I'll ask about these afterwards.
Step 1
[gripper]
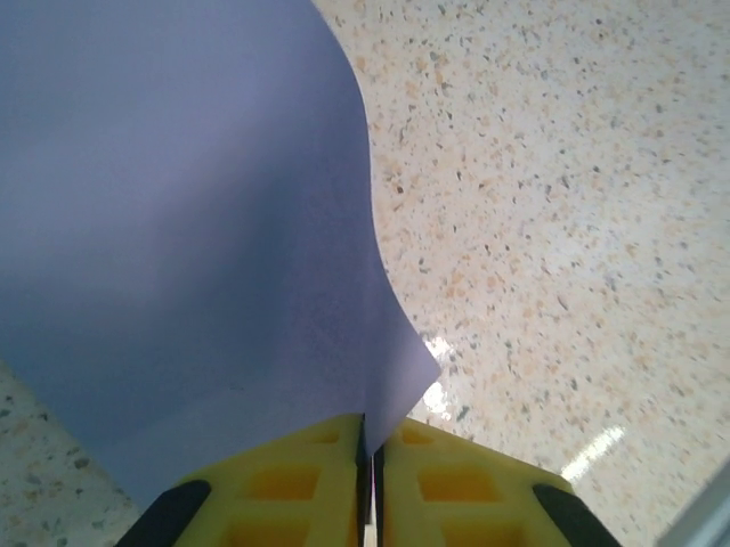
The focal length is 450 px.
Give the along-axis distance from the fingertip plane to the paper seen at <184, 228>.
0.029 metres

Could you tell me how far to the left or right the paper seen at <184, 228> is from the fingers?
0.044 metres to the left

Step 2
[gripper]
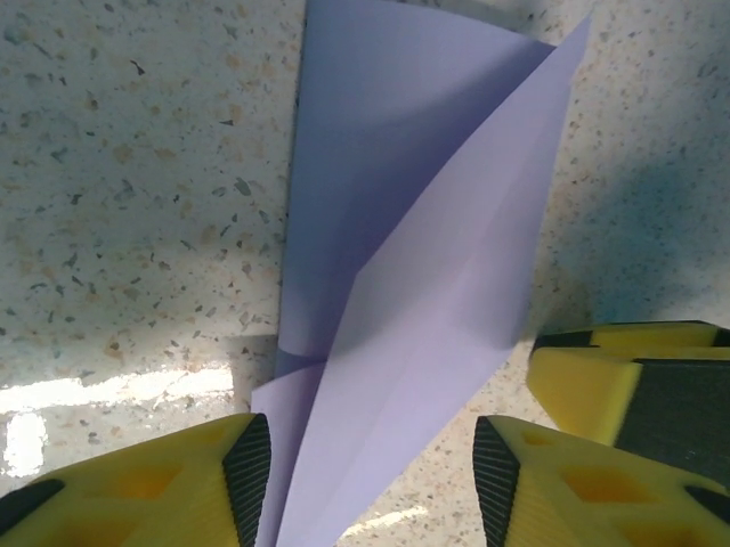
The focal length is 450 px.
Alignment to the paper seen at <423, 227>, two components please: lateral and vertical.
0.016 metres to the right; 0.021 metres up

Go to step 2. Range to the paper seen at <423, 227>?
0.143 metres

